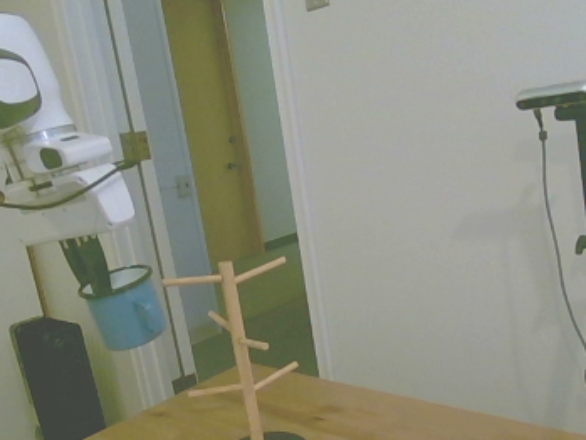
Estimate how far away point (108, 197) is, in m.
0.74
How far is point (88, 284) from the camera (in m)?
0.82
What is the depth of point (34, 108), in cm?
71.5
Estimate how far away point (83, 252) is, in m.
0.80
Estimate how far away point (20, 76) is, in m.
0.69
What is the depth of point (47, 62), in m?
0.76
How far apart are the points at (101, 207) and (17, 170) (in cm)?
11.3
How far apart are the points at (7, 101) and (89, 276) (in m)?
0.23
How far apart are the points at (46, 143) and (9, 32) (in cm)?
12.0
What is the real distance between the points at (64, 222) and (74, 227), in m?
0.02
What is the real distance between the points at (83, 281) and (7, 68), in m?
0.26
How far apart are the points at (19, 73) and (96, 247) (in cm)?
21.4
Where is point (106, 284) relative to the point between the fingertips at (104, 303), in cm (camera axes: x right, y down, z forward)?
0.6, -2.3, -1.0
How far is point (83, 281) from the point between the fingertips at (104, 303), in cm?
3.8
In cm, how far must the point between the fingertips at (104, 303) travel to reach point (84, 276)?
4.2
